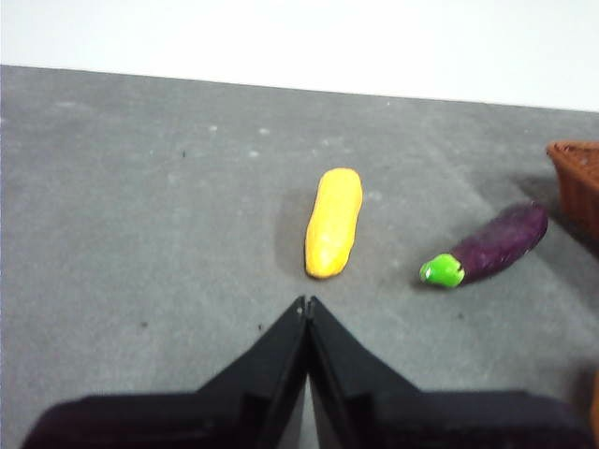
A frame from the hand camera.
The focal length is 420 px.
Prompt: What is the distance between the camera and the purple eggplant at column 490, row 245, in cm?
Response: Roughly 33.8 cm

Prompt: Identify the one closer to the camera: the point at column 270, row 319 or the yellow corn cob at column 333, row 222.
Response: The point at column 270, row 319

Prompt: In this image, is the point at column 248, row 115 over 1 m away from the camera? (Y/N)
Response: N

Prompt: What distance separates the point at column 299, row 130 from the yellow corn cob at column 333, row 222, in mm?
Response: Roughly 271 mm

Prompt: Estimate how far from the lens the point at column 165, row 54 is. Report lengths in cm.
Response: Roughly 65.2 cm

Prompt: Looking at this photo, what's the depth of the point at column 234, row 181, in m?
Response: Roughly 0.432 m

